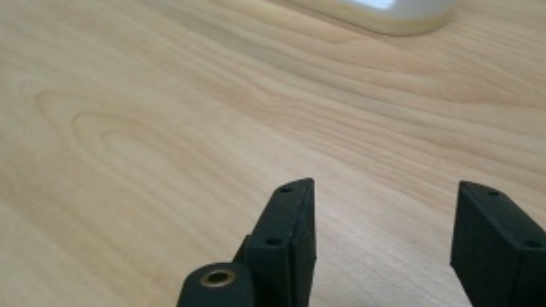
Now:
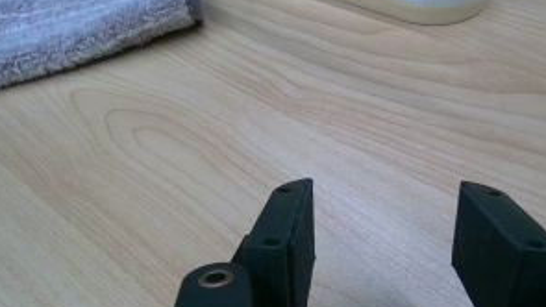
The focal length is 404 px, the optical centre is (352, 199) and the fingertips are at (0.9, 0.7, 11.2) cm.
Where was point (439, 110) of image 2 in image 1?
[405, 118]
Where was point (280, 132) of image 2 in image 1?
[251, 137]
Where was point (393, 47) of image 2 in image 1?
[362, 56]
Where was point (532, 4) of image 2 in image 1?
[492, 18]
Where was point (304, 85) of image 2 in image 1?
[275, 92]
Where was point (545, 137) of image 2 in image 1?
[502, 145]
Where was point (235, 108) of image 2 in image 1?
[207, 113]
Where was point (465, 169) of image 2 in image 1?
[429, 174]
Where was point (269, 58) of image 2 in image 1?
[240, 64]
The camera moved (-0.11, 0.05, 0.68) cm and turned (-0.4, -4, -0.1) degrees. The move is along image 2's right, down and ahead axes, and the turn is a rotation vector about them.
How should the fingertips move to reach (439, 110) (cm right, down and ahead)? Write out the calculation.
Same point in image 1: (405, 118)
Lens distortion: small
Corrected for the turn = (405, 118) rotated by (0.4, 4, 0.1) degrees = (434, 114)
Parallax in x = 434 − 439 = -5 px, too small to triangulate
Estimated depth ≈ 17.9 cm
Right of the camera = (x − centre x) × depth ÷ focal length = (439 − 352) × 17.9 ÷ 404 = 3.9 cm
Down from the camera = (y − centre y) × depth ÷ focal length = (110 − 199) × 17.9 ÷ 404 = -3.9 cm
Offset = (right, down, depth) − fingertips = (3.9, -3.9, 17.9) − (0.9, 0.7, 11.2) = (3.0, -4.6, 6.7) cm
Between the fingers? no
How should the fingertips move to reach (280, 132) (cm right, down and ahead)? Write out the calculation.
Same point in image 1: (251, 137)
Lens distortion: small
Corrected for the turn = (251, 137) rotated by (0.4, 4, 0.1) degrees = (281, 135)
Parallax in y = 135 − 132 = 3 px, too small to triangulate
Estimated depth ≈ 17.6 cm
Right of the camera = (x − centre x) × depth ÷ focal length = (280 − 352) × 17.6 ÷ 404 = -3.1 cm
Down from the camera = (y − centre y) × depth ÷ focal length = (132 − 199) × 17.6 ÷ 404 = -2.9 cm
Offset = (right, down, depth) − fingertips = (-3.1, -2.9, 17.6) − (0.9, 0.7, 11.2) = (-4.0, -3.6, 6.4) cm
Between the fingers? no
